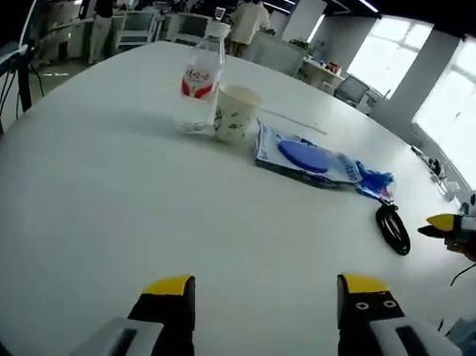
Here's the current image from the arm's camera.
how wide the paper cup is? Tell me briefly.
2.3 inches wide.
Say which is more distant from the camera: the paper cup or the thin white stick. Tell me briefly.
the thin white stick
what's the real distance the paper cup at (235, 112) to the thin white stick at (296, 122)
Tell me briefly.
Roughly 10.3 inches in a straight line.
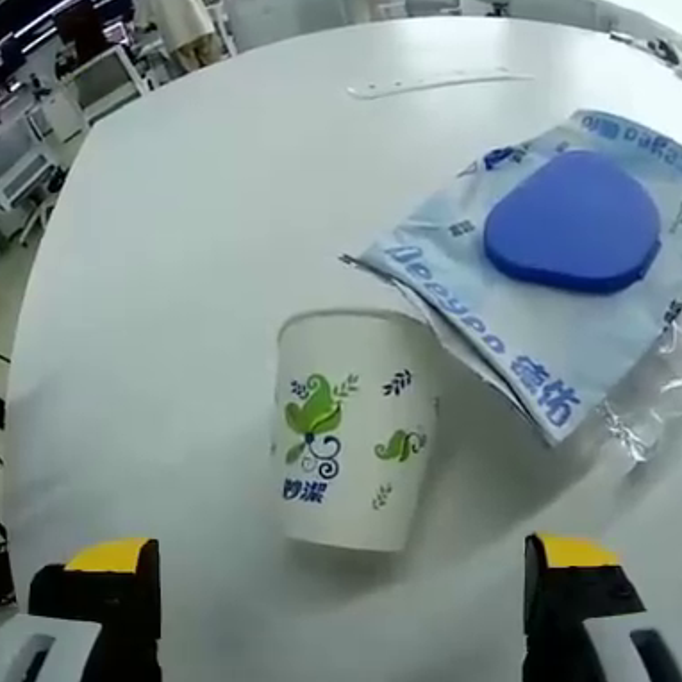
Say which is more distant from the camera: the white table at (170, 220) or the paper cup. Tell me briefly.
the white table
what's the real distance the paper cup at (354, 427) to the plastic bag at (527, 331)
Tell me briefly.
Roughly 2.7 inches in a straight line.
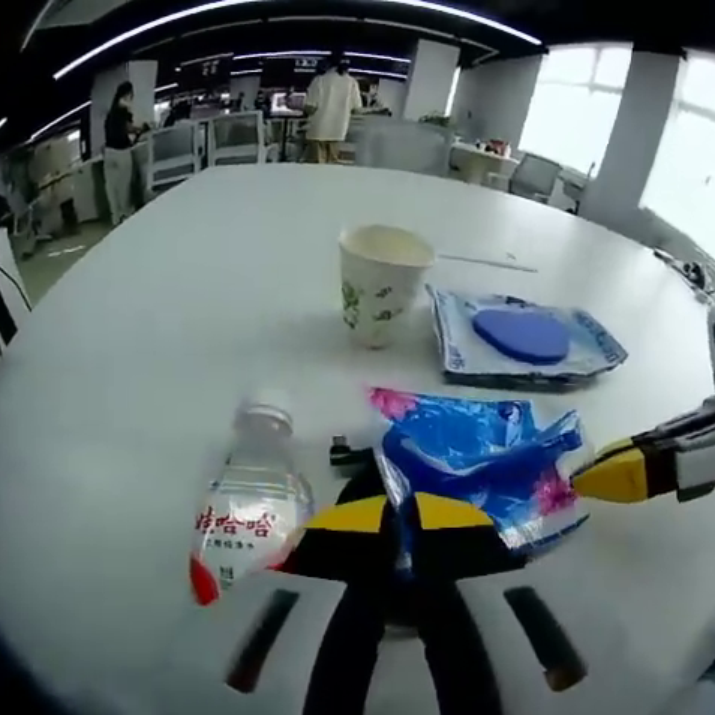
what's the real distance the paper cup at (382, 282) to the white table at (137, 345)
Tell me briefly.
Roughly 8.7 inches in a straight line.
